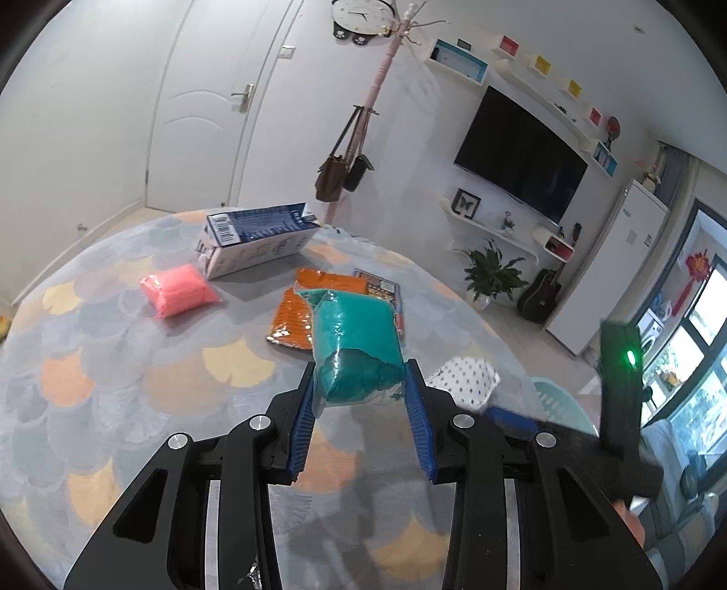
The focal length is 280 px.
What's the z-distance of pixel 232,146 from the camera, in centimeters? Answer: It's about 152.1 cm away.
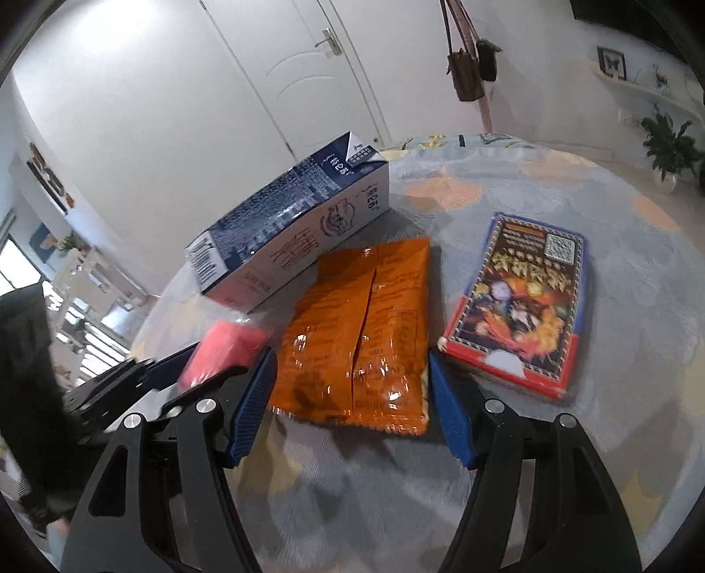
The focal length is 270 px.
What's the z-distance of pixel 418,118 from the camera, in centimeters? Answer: It's about 144.4 cm away.
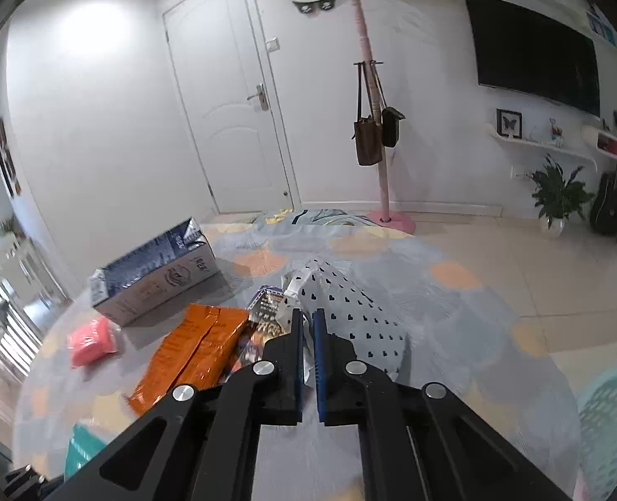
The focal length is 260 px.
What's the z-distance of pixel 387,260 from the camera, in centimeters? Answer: It's about 23.2 cm away.
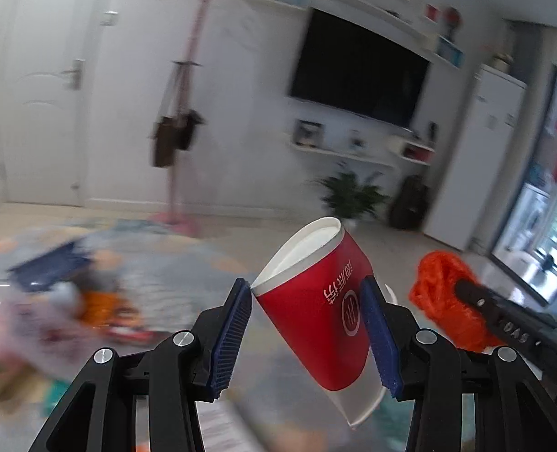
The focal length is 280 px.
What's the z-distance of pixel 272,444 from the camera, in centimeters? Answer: It's about 20.2 cm away.
